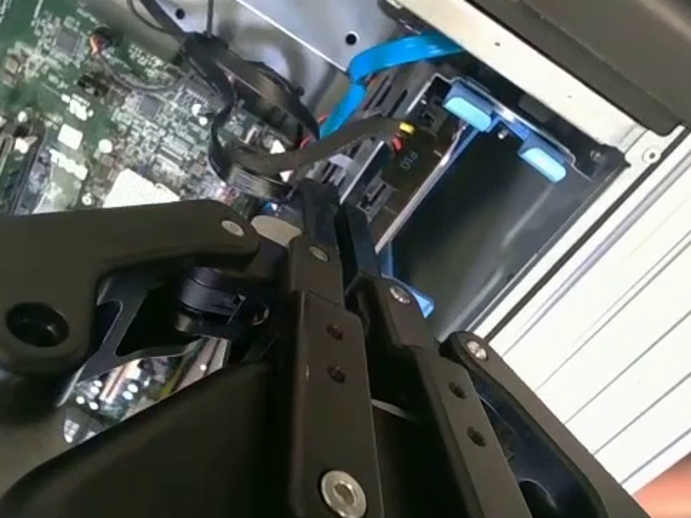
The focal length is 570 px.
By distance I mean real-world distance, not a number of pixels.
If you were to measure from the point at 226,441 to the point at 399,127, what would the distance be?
14.2 cm

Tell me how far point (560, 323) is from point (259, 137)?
0.243m

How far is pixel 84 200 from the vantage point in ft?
1.170

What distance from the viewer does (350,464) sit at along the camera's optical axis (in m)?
0.071

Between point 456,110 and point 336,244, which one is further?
point 456,110

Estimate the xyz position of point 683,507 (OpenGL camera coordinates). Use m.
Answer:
(0.342, -0.252, -0.602)

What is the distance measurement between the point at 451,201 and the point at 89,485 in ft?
0.885

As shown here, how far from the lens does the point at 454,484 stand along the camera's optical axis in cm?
7.8

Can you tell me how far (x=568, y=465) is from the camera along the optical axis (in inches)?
3.85

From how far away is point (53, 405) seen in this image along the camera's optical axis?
69 millimetres

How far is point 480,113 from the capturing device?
185mm

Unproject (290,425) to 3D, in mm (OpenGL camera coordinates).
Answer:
(-7, -21, -72)

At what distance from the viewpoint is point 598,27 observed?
16.5 centimetres

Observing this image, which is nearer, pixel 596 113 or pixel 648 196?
pixel 596 113

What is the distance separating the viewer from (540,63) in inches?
6.71

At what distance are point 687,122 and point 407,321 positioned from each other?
11.8cm

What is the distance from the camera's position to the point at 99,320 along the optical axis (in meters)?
0.091

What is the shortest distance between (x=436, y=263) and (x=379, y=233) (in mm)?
73

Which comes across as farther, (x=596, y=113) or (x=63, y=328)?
(x=596, y=113)

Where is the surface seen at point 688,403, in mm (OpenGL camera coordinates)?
(250, -105, -430)

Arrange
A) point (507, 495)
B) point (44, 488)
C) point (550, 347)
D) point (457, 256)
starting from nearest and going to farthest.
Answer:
1. point (44, 488)
2. point (507, 495)
3. point (457, 256)
4. point (550, 347)

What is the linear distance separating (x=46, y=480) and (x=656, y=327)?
1.384 ft

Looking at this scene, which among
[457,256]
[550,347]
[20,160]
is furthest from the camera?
[550,347]
